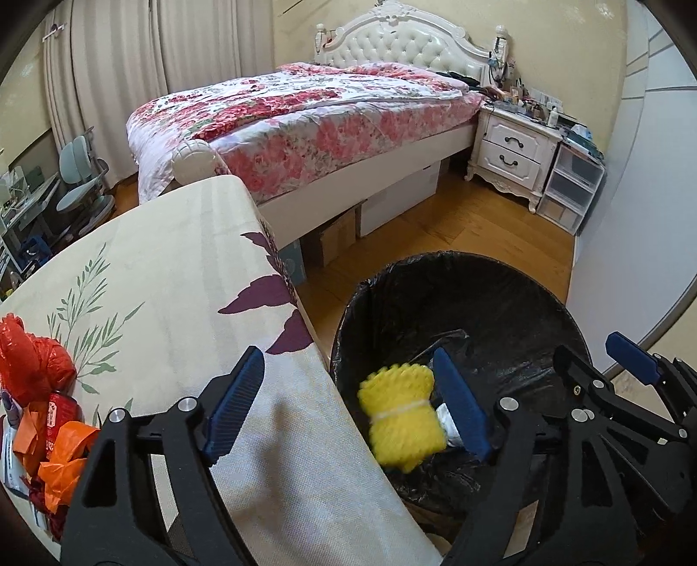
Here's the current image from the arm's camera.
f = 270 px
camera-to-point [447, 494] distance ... 0.138 metres
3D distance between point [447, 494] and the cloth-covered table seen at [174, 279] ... 0.261 metres
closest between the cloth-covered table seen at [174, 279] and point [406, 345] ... the cloth-covered table seen at [174, 279]
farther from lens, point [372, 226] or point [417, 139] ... point [372, 226]
